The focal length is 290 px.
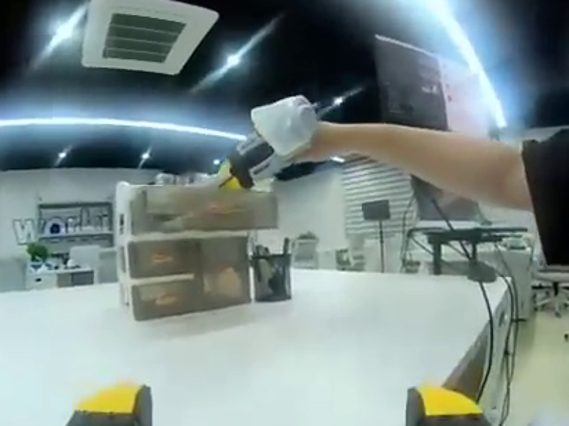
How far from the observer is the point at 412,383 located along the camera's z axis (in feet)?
0.635

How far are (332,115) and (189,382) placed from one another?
13.929ft

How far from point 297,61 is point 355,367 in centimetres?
314.6

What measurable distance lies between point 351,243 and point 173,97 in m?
3.614

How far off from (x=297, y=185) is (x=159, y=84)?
3.417 meters

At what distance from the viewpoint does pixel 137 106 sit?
3.157 metres

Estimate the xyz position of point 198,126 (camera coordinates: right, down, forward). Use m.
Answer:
(-1.207, -1.260, 3.904)

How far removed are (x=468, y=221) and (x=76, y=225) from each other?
5221 mm

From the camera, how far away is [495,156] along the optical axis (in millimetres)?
303

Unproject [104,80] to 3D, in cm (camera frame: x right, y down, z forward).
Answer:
(-190.5, -150.7, 248.5)

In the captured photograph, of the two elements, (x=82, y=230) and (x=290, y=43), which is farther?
(x=82, y=230)

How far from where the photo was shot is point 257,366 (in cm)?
26.0

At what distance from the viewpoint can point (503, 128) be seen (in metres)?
3.382

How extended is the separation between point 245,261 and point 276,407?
0.384 m

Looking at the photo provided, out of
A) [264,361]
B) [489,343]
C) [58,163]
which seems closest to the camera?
[264,361]

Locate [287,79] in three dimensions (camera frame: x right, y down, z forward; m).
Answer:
(0.045, -1.573, 3.164)

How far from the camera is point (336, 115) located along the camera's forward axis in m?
4.062

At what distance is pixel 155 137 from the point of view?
416.1cm

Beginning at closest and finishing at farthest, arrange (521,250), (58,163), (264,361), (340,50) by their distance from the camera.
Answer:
(264,361)
(521,250)
(340,50)
(58,163)

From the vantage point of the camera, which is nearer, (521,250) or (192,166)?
(521,250)

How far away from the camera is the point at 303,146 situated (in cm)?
38.5

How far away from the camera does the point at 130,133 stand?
12.669ft
